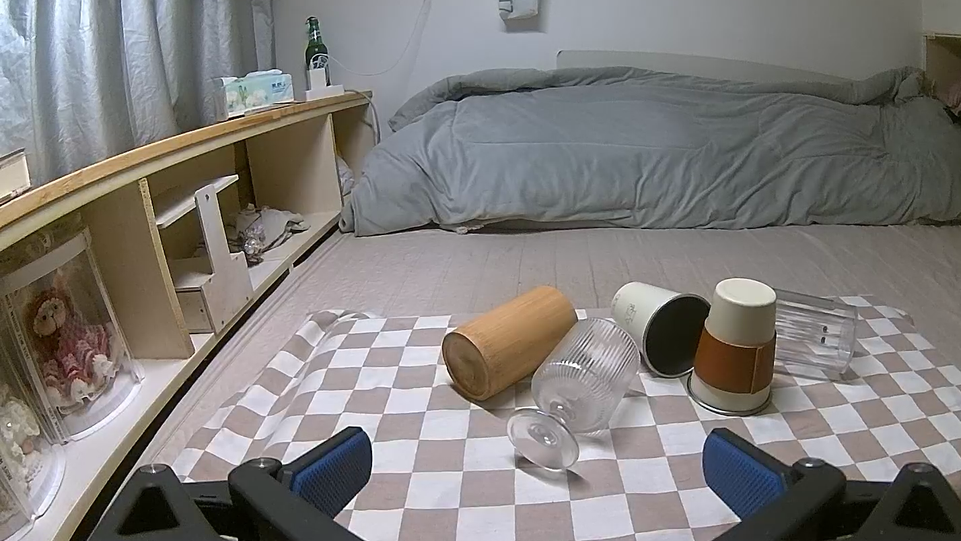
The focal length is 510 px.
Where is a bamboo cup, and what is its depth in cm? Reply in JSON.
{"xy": [507, 340], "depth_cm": 44.9}
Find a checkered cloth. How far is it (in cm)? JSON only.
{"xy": [418, 470], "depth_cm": 37.9}
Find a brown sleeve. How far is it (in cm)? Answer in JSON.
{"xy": [737, 356], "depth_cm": 40.8}
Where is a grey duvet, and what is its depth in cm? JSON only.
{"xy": [673, 147], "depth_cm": 114.3}
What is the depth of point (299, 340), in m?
0.609
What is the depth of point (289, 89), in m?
0.989
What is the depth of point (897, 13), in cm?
123.1
